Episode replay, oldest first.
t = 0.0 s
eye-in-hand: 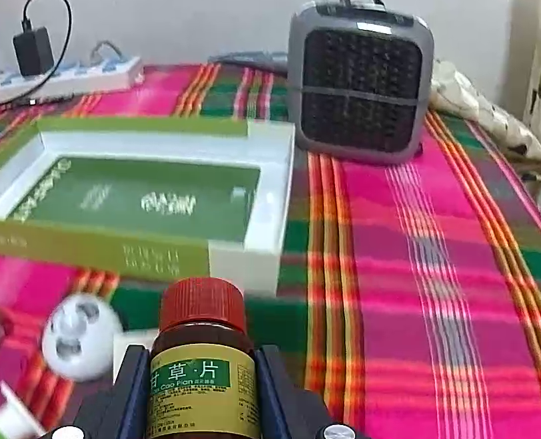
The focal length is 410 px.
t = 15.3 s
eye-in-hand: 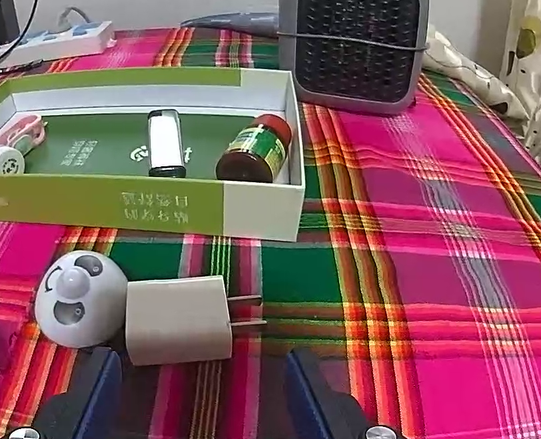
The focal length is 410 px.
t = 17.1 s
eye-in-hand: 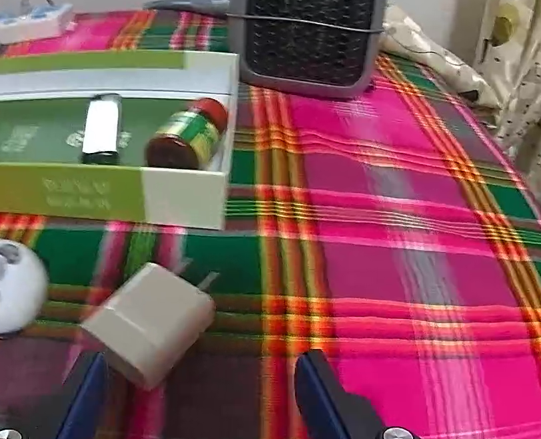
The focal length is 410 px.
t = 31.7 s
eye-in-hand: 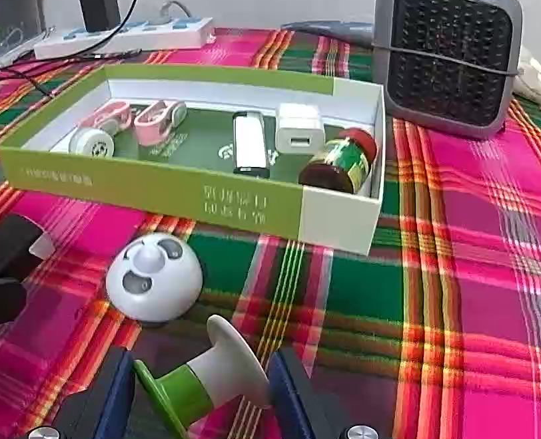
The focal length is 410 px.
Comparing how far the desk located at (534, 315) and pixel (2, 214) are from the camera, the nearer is the desk located at (534, 315).
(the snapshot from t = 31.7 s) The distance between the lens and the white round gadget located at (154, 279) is 0.166 metres.
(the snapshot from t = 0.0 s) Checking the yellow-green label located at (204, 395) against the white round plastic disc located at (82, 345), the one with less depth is the yellow-green label.
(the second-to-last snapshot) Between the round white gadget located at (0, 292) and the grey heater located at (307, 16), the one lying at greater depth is the grey heater.
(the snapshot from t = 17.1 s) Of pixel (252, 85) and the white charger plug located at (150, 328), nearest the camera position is the white charger plug located at (150, 328).
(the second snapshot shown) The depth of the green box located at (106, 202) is 0.191 metres.
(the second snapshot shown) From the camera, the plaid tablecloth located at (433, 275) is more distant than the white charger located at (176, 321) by 0.056 metres.
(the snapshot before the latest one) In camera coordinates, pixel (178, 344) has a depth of 0.136 metres.
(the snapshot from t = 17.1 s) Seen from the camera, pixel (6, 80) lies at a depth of 0.270 metres.
